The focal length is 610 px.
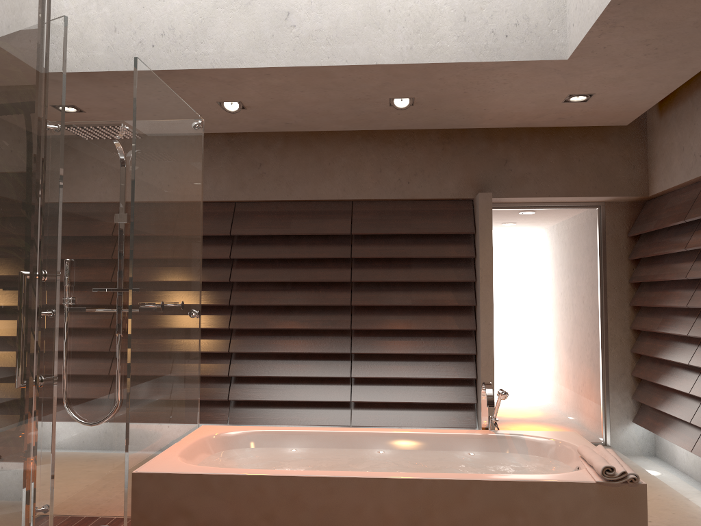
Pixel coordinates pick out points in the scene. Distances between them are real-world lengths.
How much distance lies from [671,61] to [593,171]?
1.54 meters

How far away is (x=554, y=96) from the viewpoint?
3932 mm

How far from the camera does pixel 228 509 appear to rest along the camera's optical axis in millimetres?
2396

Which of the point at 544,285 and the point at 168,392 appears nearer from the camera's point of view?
the point at 168,392

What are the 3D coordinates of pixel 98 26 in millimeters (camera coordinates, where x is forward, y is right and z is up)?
(3520, -1463, 1371)

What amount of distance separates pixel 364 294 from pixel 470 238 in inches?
37.9

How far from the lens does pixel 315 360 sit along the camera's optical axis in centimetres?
487

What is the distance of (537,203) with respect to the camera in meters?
5.09

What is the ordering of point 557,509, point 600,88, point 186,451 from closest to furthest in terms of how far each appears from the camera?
point 557,509, point 186,451, point 600,88

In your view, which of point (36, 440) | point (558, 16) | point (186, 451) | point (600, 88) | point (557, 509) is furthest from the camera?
point (600, 88)

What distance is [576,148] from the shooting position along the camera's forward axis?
4841mm

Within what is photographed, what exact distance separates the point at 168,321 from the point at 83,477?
118cm

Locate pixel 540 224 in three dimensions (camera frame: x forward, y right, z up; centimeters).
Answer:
(511, 160, 32)

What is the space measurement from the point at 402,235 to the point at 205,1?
230 centimetres

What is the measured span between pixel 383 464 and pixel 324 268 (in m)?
2.27

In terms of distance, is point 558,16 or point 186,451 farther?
point 558,16

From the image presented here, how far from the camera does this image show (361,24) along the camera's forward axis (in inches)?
134

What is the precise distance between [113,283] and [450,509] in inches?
85.7

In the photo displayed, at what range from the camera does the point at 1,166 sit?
0.84m

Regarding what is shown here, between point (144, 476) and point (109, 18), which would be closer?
point (144, 476)

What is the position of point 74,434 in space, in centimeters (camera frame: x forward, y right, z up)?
(336, -152, -95)

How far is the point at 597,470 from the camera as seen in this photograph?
2.33m

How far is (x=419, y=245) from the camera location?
486cm
